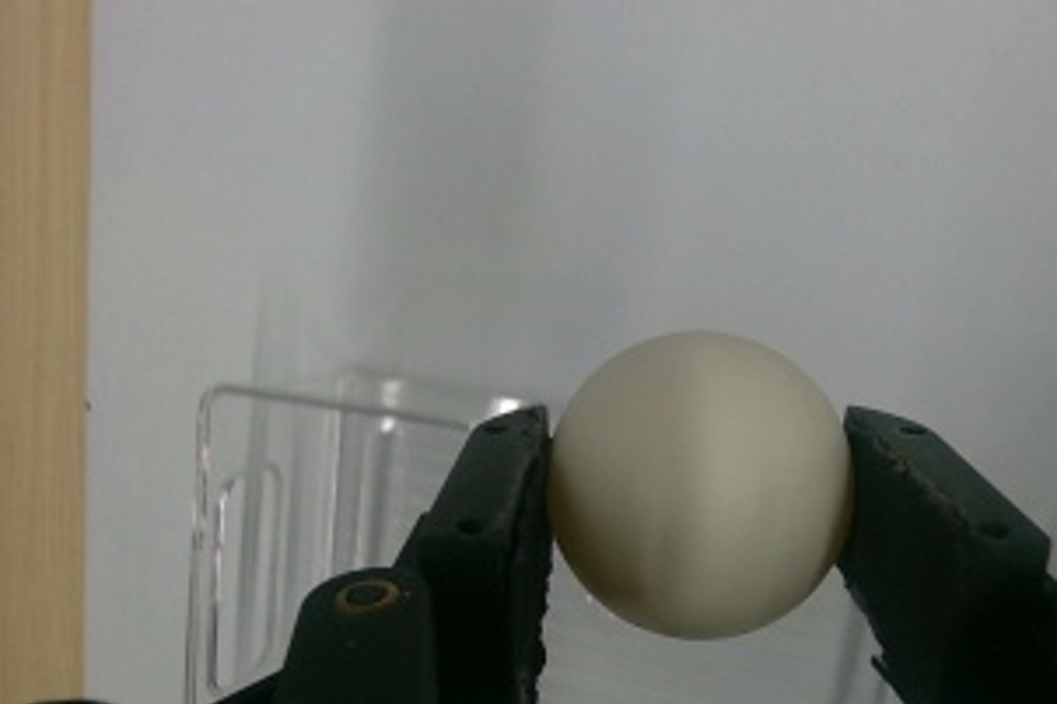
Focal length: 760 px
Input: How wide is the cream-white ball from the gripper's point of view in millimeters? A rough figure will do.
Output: It measures about 34 millimeters.
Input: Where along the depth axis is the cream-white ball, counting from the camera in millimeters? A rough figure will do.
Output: That's 80 millimeters.
